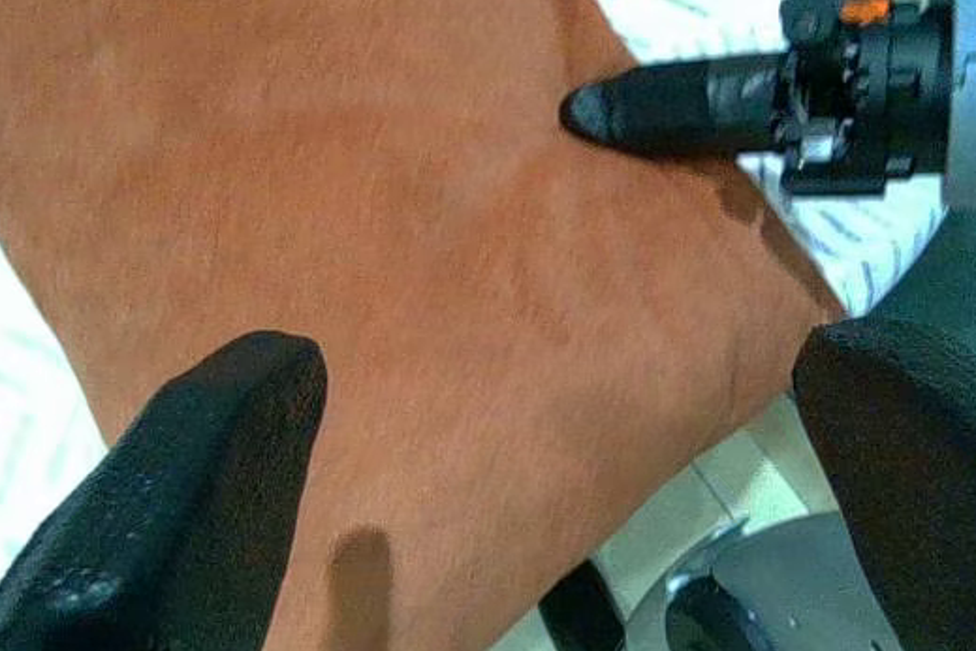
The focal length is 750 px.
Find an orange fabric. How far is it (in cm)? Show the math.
Position in the image: (251, 81)
Opposite edges: (58, 333), (629, 61)
Span in pixels = √((629 - 58)² + (333 - 61)²) = 632 px
Actual span ≈ 22.9 cm
Distance = focal length × actual span / span in pixels = 750 × 22.9 / 632 = 27.2 cm
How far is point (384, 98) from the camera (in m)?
0.266
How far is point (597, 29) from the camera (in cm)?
30.1
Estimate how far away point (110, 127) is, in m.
0.255
